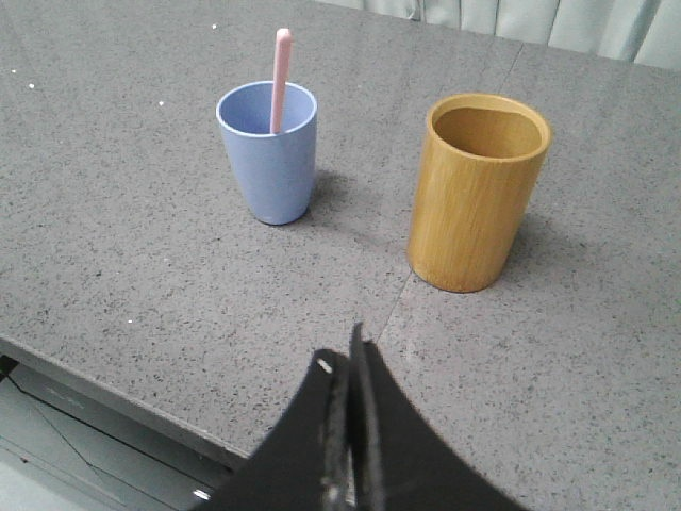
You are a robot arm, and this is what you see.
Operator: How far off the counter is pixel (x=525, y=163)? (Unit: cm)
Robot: 12.6
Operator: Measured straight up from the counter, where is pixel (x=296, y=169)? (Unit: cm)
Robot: 6.7
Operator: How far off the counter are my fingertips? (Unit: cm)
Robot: 22.3
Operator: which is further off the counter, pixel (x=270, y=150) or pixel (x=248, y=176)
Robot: pixel (x=270, y=150)
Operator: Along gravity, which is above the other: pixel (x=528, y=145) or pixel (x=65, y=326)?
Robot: pixel (x=528, y=145)
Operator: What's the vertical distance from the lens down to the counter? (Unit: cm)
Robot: 33.0
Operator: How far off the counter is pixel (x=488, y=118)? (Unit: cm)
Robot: 11.5
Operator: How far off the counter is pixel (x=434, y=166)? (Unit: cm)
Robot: 11.1
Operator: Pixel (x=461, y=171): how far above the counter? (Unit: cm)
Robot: 11.8
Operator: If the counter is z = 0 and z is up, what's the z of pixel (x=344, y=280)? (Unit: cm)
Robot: 0.0
